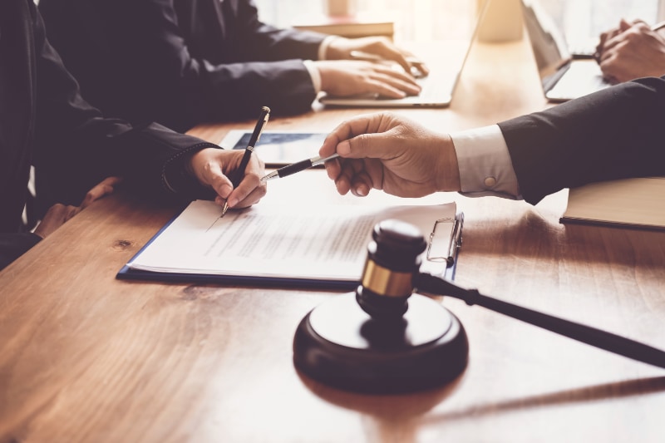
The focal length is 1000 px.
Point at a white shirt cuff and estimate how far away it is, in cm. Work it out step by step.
Position in the image: (485, 164)
Endpoints: (468, 130), (504, 197)
Span in the image = √((504 - 468)² + (197 - 130)²) = 76 px
True span ≈ 7.8 cm
Distance from the camera = focal length · true span / span in the image = 1000 · 7.8 / 76 = 102.6 cm
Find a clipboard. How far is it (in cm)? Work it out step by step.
Position in the image: (293, 280)
Endpoints: (118, 273), (460, 245)
Span in the image = √((460 - 118)² + (273 - 245)²) = 343 px
True span ≈ 30.8 cm
Distance from the camera = focal length · true span / span in the image = 1000 · 30.8 / 343 = 89.8 cm
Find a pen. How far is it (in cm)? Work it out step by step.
Position in the image: (248, 151)
Endpoints: (221, 215), (267, 106)
Span in the image = √((267 - 221)² + (215 - 106)²) = 118 px
True span ≈ 12.7 cm
Distance from the camera = focal length · true span / span in the image = 1000 · 12.7 / 118 = 107.6 cm
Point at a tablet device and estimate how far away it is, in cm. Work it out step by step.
Position in the image: (278, 145)
Endpoints: (219, 142), (319, 147)
Span in the image = √((319 - 219)² + (147 - 142)²) = 100 px
True span ≈ 12.4 cm
Distance from the camera = focal length · true span / span in the image = 1000 · 12.4 / 100 = 124.0 cm
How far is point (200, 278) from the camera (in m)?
0.893
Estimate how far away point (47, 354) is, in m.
0.804
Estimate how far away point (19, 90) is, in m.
1.202
